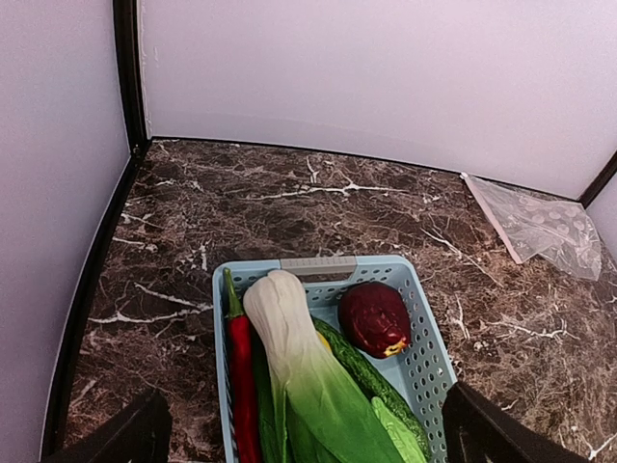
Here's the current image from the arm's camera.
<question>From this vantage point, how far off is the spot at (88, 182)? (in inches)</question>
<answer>About 15.3 inches</answer>
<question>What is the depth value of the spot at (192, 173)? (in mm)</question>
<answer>About 498 millimeters</answer>
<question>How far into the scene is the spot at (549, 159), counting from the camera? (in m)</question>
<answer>About 0.651 meters</answer>
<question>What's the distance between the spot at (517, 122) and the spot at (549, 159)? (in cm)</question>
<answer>About 18.1 centimeters</answer>
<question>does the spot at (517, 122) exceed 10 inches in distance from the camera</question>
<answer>Yes</answer>
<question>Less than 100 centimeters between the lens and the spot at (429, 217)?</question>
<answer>Yes</answer>
